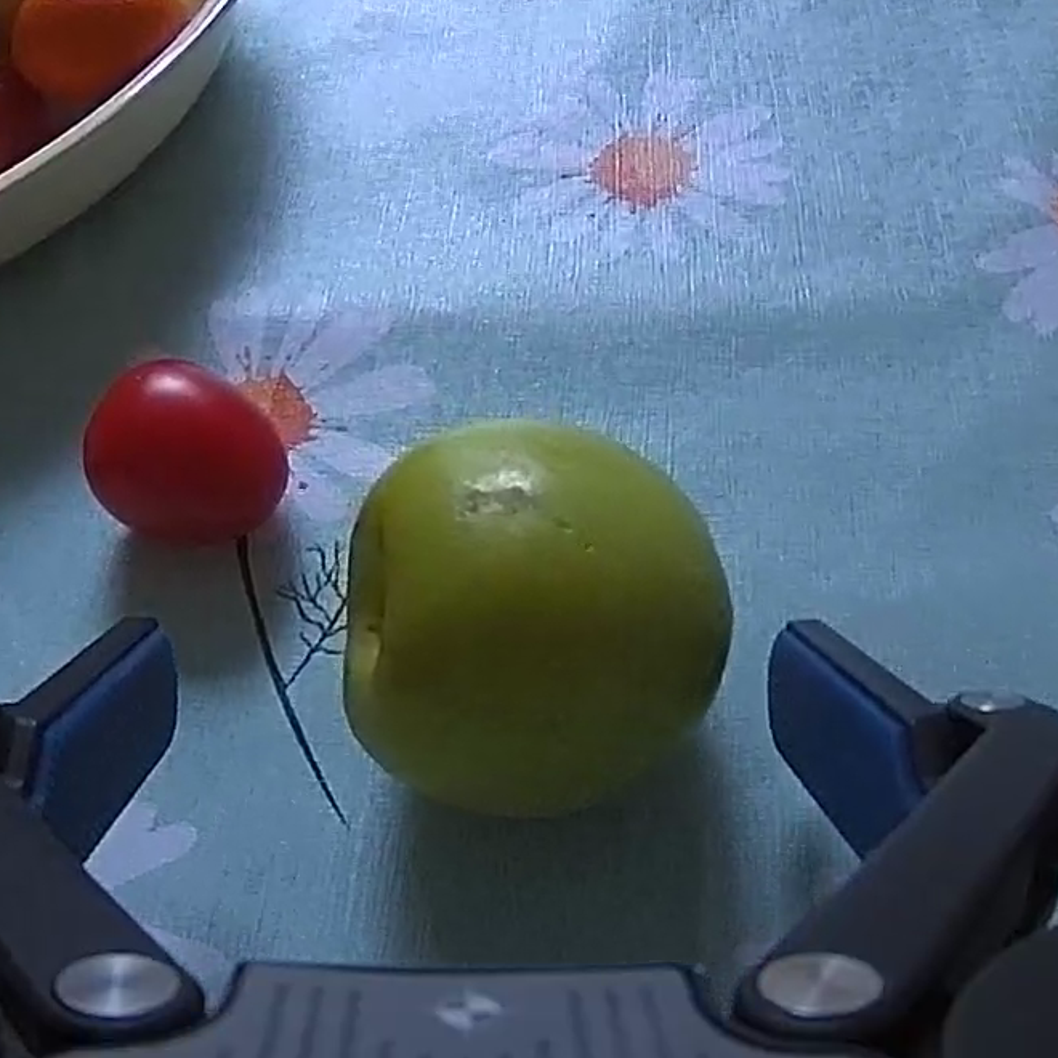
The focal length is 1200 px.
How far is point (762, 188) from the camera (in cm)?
24.3
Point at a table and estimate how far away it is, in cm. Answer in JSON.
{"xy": [928, 266], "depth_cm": 22.4}
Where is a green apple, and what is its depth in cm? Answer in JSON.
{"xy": [537, 614], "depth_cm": 12.2}
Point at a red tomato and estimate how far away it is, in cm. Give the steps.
Position in the image: (185, 448)
Endpoints: (83, 432), (290, 477)
Size in pixels = √((290 − 83)² + (477 − 432)²) = 212 px
Real size ≈ 3.7 cm
Distance from the camera = focal length × real size ÷ size in pixels = 1200 × 3.7 ÷ 212 = 20.9 cm
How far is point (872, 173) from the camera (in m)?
0.24
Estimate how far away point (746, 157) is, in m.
0.25
